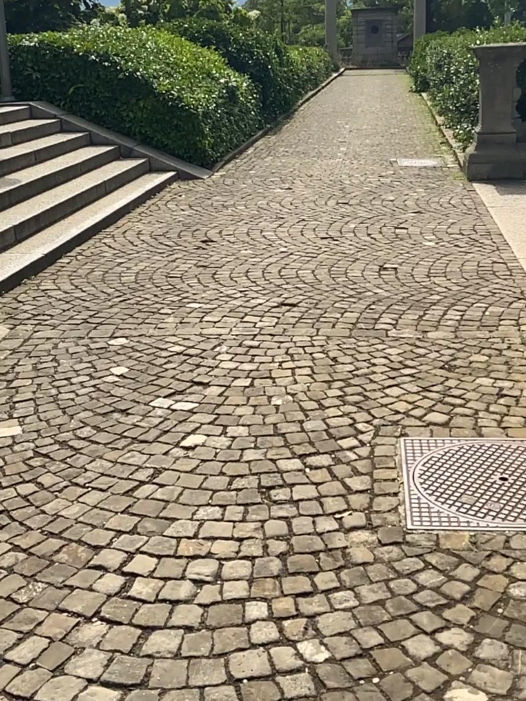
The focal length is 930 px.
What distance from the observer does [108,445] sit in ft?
11.8

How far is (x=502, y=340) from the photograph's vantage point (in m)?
4.50

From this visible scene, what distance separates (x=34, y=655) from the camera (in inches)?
95.3

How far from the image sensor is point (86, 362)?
4623 mm

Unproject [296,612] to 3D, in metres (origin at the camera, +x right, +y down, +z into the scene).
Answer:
(0.09, 0.70, 2.57)

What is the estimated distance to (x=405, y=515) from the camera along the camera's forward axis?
3.00 m

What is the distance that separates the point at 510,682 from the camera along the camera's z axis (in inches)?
89.3

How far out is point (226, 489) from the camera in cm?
323

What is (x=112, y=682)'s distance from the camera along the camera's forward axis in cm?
231

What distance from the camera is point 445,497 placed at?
10.2 ft

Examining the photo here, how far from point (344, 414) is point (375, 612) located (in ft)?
4.21

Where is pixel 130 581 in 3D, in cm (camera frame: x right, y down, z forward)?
(-37, 65, 272)

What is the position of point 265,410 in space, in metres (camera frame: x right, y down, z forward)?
(0.01, 0.24, 3.84)
